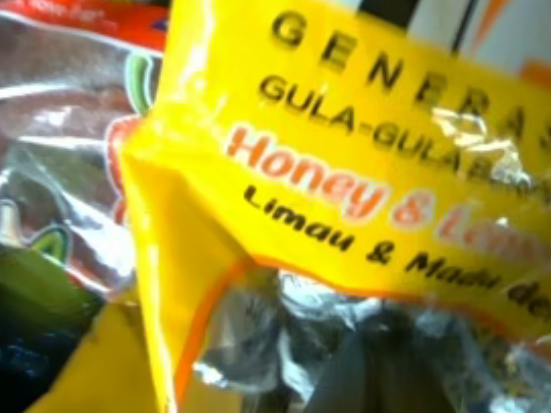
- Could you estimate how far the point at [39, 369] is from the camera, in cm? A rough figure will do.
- Somewhere near 15 centimeters.
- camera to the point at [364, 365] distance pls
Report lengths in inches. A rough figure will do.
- Close to 3 inches.
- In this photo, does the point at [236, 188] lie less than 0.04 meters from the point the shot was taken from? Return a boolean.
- false
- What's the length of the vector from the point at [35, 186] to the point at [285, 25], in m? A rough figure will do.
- About 0.07 meters, straight-line.
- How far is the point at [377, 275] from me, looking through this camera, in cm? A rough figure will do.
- Estimated at 9 centimeters.
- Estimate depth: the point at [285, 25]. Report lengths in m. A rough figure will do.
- 0.07 meters, roughly.
